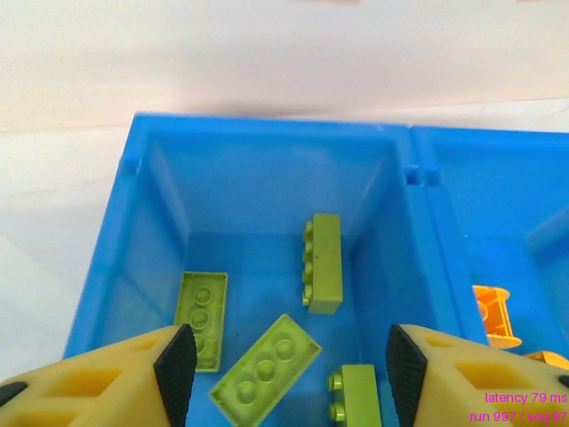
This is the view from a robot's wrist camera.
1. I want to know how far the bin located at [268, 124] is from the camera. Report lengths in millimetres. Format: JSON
{"result_mm": 190}
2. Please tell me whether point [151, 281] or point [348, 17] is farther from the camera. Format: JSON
{"result": "point [348, 17]"}
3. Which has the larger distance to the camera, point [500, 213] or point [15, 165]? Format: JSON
{"result": "point [15, 165]"}
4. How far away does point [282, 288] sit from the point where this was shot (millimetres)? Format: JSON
{"result_mm": 253}
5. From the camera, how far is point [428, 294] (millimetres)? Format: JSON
{"result_mm": 149}
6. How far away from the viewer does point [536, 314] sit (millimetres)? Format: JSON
{"result_mm": 257}
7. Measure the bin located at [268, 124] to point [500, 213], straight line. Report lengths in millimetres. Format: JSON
{"result_mm": 186}
